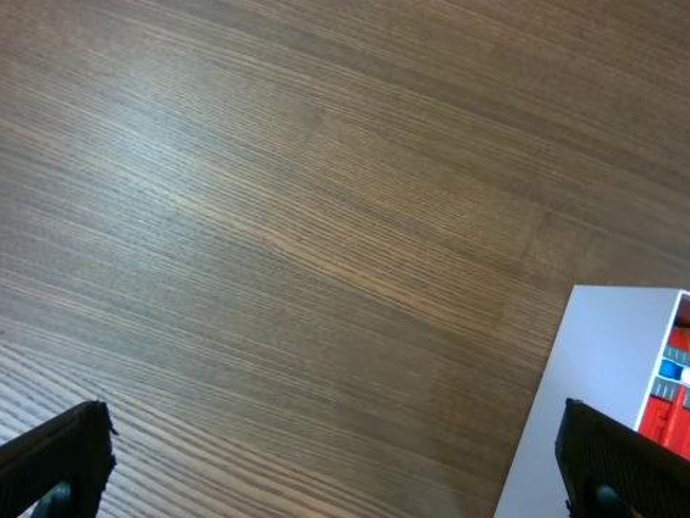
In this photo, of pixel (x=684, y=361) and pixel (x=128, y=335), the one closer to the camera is pixel (x=684, y=361).
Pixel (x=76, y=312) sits 29.1cm from the camera.
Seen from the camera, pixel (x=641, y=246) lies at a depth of 32.3cm.
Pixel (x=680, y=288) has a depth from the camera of 32.4cm.
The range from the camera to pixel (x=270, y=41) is 30.9cm.
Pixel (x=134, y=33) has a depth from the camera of 30.2cm.
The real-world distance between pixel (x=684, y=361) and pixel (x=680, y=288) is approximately 9.4cm.
